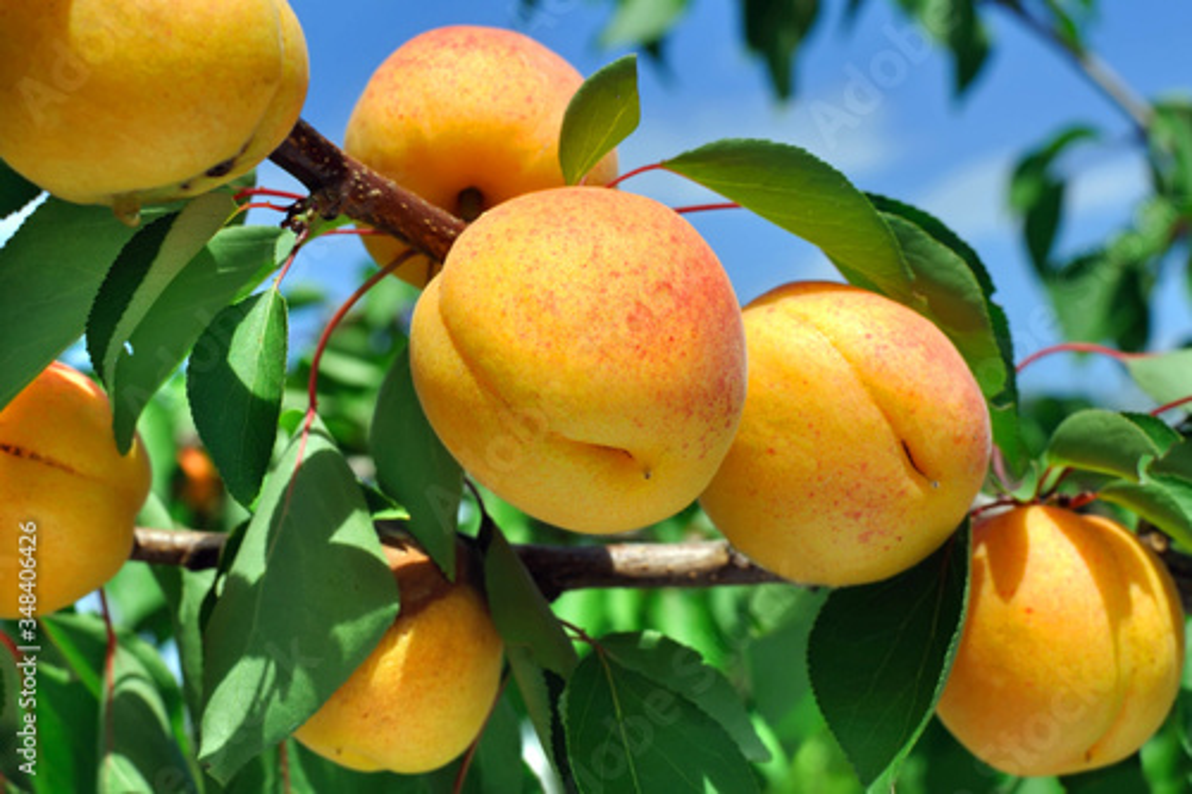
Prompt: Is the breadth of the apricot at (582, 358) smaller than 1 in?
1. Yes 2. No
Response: 2. No

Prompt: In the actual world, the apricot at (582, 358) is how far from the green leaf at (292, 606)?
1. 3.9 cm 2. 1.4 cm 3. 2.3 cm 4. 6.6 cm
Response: 4. 6.6 cm

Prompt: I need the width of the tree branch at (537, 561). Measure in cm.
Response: 0.8 cm.

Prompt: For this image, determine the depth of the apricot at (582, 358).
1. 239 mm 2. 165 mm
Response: 1. 239 mm

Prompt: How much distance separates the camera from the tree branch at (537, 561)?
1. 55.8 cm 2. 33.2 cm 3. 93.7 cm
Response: 2. 33.2 cm

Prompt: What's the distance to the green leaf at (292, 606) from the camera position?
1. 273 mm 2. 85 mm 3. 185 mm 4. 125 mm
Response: 1. 273 mm

